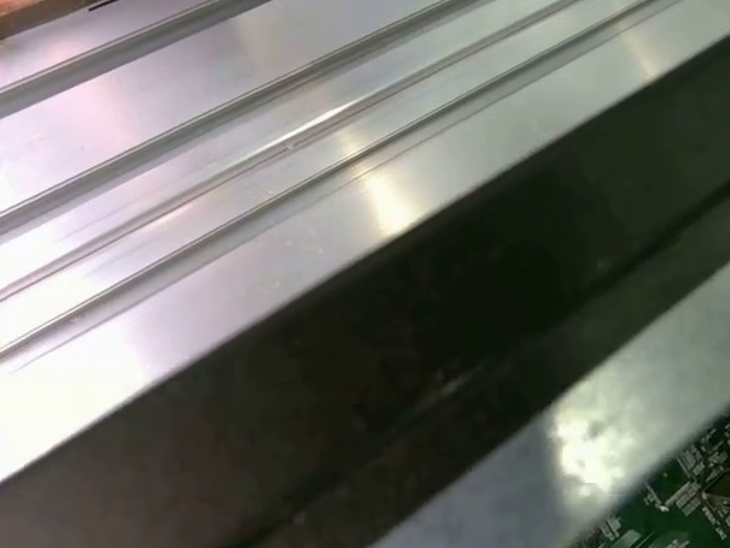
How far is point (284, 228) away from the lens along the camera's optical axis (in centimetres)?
20.6

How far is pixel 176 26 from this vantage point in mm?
216

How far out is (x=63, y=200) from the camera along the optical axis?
194 millimetres

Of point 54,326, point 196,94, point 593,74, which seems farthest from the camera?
point 593,74

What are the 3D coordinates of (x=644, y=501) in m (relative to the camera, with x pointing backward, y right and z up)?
(-0.183, 0.095, -0.078)

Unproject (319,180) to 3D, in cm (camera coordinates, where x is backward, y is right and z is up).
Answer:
(-21.2, -1.7, 3.5)

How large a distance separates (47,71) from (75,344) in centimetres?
9.8

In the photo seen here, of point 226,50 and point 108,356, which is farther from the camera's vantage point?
point 226,50

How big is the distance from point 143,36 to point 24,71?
0.138 feet

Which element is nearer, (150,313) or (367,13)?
(150,313)

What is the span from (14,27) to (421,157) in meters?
0.15

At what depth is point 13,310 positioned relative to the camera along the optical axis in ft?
0.60

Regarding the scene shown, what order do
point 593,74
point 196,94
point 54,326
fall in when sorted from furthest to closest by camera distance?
1. point 593,74
2. point 196,94
3. point 54,326

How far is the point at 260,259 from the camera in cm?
20.2

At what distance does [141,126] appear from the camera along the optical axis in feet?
0.67

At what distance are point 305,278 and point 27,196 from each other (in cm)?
9.6

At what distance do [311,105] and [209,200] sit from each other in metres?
0.05

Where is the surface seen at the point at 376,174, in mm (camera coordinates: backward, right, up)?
(-216, 5, 38)

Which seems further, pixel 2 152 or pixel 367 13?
pixel 367 13

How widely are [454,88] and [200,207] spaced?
0.11 metres

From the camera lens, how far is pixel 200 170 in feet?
0.67

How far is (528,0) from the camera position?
24.6 cm

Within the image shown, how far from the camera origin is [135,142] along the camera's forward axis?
203 millimetres
